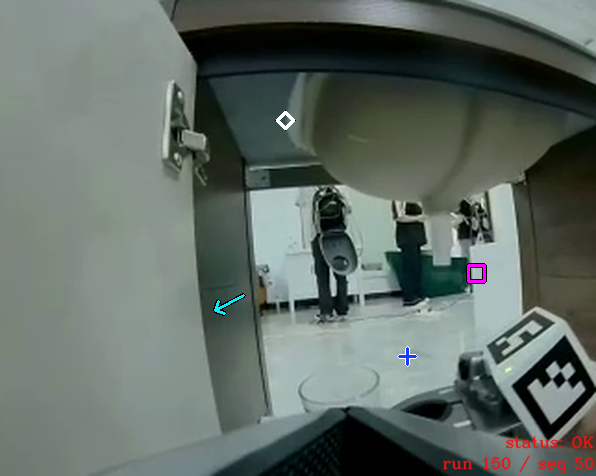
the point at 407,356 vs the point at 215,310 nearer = point at 215,310
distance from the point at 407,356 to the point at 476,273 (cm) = 84.6
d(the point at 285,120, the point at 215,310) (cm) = 33.1
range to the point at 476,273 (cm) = 168.0
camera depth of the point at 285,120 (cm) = 46.9
